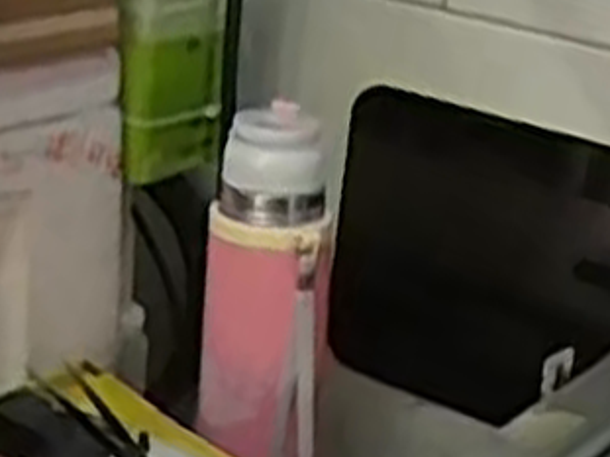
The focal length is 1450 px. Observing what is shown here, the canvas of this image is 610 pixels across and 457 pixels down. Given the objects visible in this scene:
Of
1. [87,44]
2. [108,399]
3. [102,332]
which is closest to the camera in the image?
[108,399]

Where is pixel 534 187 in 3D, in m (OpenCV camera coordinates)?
(0.206, -0.037, 1.296)

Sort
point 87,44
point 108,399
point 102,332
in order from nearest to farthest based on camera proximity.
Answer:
1. point 108,399
2. point 87,44
3. point 102,332

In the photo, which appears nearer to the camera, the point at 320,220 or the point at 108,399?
the point at 108,399

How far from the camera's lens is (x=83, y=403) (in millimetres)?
637

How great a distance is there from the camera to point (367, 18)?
2.684ft

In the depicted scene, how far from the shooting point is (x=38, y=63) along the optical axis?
2.283 ft

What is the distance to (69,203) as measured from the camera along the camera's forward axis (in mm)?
750

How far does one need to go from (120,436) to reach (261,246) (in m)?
0.136

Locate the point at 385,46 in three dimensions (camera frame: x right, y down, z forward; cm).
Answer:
(4.6, -10.4, 82.4)

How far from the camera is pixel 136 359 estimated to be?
82.6 cm

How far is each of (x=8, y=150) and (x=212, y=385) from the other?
16.4 cm

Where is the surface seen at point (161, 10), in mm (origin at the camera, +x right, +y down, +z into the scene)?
(-76, -115, 768)

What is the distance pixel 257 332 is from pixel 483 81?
0.613ft

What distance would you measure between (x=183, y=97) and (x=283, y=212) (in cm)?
13.0

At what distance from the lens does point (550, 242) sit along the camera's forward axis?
122.5 centimetres

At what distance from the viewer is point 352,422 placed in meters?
0.934

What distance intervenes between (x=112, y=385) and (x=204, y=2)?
9.50 inches

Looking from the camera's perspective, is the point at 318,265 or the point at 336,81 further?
the point at 336,81

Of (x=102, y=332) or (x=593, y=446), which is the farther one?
(x=102, y=332)

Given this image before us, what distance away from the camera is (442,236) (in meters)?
1.289

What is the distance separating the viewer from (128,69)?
770 mm

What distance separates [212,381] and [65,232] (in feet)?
0.359
